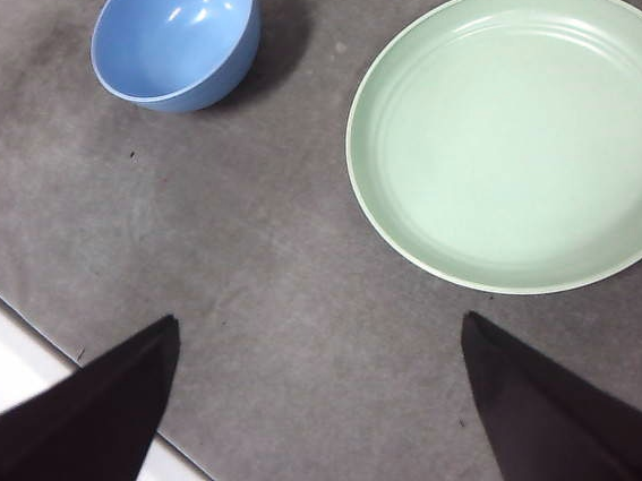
| the green plate seen at column 514, row 136 lateral displacement | Right: 121 mm |
